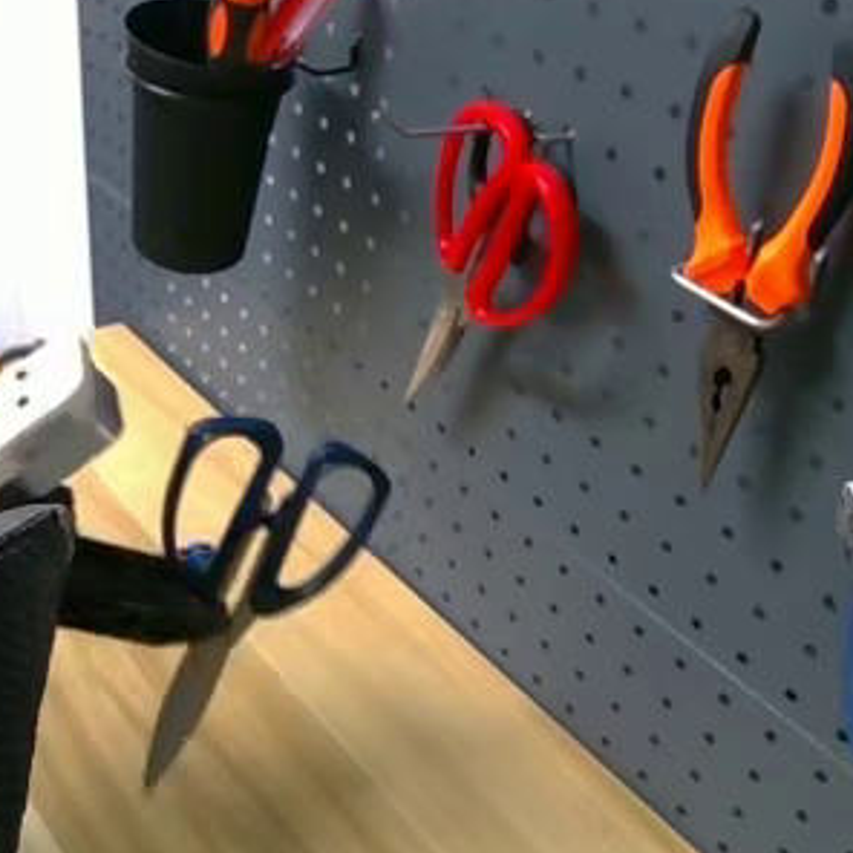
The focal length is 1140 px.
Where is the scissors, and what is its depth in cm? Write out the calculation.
Position in the image: (482, 246)
Endpoints: (438, 248), (575, 267)
Apparent size = sqrt((575 - 438)^2 + (267 - 248)^2) = 138 px
Real size ≈ 5.7 cm
Depth = focal length * real size / apparent size = 1140 * 5.7 / 138 = 47.1 cm
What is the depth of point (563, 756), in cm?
54.9
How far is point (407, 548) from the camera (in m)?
0.656
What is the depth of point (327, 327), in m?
0.651
